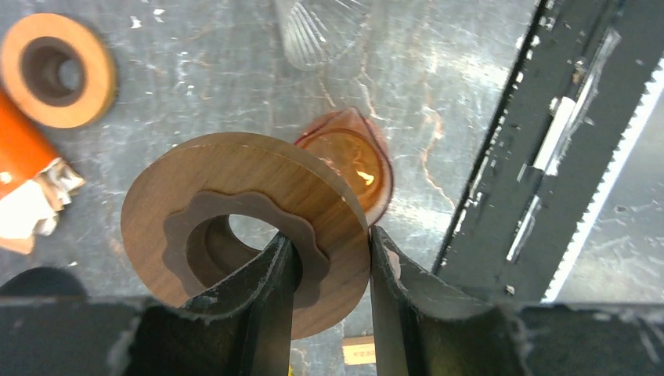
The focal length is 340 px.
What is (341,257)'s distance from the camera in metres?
0.131

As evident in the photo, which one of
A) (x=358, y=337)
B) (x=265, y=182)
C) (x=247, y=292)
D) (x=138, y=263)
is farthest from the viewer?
(x=358, y=337)

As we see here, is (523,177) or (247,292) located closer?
(247,292)

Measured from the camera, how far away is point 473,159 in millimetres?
332

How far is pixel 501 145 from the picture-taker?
0.327 meters

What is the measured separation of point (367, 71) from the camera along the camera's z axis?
0.318 m

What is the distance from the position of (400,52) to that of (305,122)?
11.0 cm

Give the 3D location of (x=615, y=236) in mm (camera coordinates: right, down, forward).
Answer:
(280, 48, 339)

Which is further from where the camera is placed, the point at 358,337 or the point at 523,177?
the point at 358,337

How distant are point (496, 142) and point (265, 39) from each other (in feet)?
0.793

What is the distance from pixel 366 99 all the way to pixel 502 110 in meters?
0.130

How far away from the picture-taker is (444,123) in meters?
0.325

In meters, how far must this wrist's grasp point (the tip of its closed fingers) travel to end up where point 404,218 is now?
0.210

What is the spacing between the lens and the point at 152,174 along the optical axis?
0.120 meters

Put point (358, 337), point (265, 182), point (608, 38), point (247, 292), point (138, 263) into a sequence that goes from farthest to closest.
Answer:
point (358, 337) → point (608, 38) → point (138, 263) → point (265, 182) → point (247, 292)

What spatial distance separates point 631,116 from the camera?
0.313 m

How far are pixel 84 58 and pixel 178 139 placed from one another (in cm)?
10.3

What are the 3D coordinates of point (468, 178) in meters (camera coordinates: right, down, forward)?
(0.130, -0.010, 0.336)

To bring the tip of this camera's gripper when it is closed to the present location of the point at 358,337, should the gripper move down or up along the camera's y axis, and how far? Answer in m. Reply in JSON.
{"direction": "down", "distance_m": 0.147}

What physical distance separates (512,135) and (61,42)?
1.390 ft

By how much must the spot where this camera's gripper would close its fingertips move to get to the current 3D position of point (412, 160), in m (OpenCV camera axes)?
(0.076, -0.047, 0.185)

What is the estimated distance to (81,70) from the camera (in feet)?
1.001

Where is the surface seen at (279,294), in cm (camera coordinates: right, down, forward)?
(-1.7, 3.0, 9.7)

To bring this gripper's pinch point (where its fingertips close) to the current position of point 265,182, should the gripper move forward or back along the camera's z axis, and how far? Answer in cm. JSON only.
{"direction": "back", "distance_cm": 3.2}

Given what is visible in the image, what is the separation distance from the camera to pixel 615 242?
34.0cm

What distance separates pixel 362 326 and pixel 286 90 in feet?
0.867
